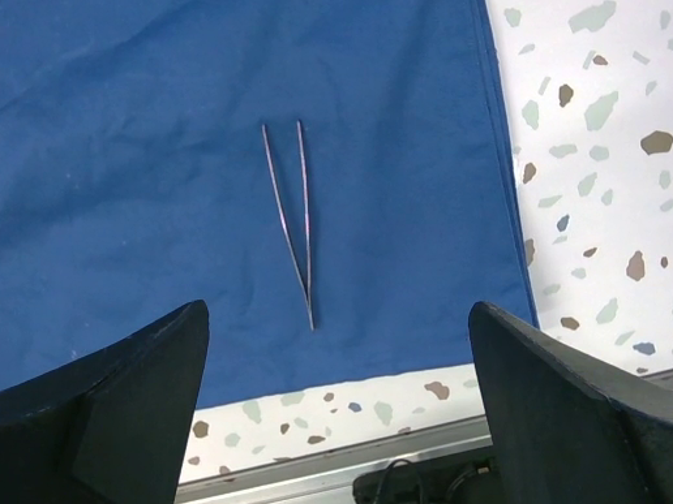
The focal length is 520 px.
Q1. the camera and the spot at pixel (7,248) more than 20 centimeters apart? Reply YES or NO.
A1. YES.

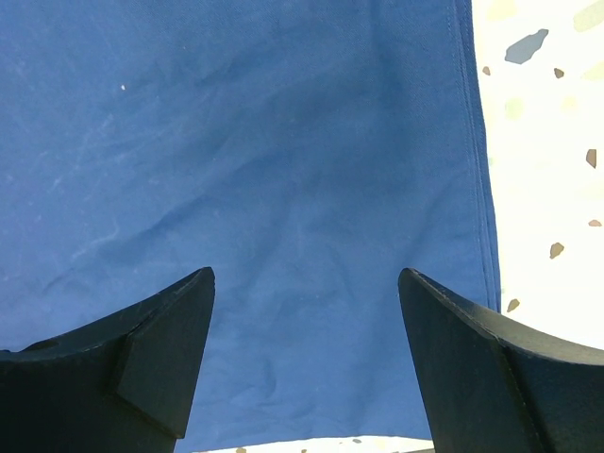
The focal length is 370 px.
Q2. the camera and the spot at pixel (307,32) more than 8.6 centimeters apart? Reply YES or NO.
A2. YES.

